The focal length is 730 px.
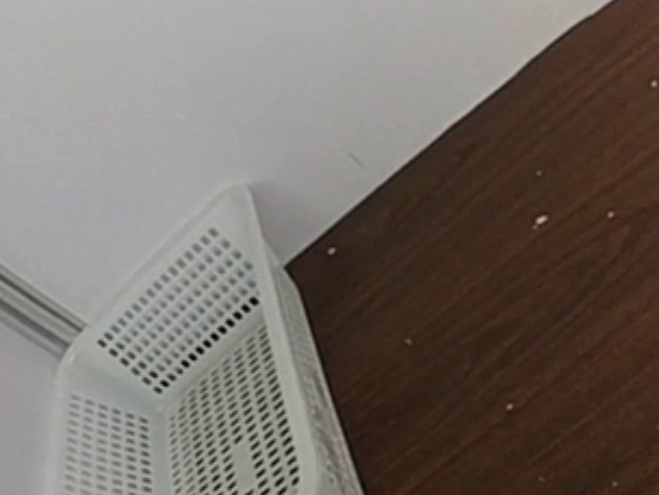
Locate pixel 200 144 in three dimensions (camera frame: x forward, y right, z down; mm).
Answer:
(617, -112, -87)

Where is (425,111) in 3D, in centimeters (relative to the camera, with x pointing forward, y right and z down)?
(63.5, 8.4, -12.0)

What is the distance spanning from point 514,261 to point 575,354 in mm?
97

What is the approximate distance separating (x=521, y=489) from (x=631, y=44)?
0.367 meters

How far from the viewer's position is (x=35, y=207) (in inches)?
24.40

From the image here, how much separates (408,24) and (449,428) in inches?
13.10

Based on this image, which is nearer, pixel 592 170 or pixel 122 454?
pixel 592 170

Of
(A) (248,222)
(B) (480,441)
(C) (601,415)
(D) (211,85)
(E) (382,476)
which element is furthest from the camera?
(D) (211,85)

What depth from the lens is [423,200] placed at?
602 mm

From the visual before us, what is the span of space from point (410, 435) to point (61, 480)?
295 mm

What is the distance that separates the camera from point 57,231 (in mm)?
636

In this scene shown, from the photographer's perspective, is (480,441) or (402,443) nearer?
(480,441)

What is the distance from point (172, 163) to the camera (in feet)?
2.039

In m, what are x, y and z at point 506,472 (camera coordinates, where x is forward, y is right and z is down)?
(0.398, 0.099, 0.130)

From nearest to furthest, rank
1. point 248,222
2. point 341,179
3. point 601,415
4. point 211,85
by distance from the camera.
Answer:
point 601,415, point 248,222, point 211,85, point 341,179

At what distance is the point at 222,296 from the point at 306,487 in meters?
0.319

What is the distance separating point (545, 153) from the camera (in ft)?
1.756

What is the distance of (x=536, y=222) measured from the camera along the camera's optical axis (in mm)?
498

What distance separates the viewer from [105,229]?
643 millimetres

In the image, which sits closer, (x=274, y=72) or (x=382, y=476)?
(x=382, y=476)

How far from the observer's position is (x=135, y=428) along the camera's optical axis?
653 mm

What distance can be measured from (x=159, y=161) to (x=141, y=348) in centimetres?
17.3

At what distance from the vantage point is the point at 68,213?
0.628 meters
